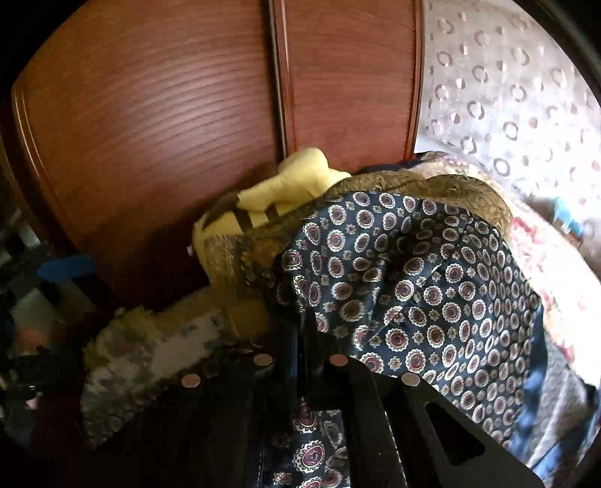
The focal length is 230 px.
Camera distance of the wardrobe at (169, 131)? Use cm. about 43.4 centimeters
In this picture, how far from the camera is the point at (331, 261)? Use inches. about 6.2 inches
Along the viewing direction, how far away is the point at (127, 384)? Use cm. about 14.6 centimeters
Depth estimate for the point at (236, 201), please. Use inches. about 16.6 inches
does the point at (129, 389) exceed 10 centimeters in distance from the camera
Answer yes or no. yes
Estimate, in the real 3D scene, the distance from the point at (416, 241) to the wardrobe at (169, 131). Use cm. about 55.5 centimeters
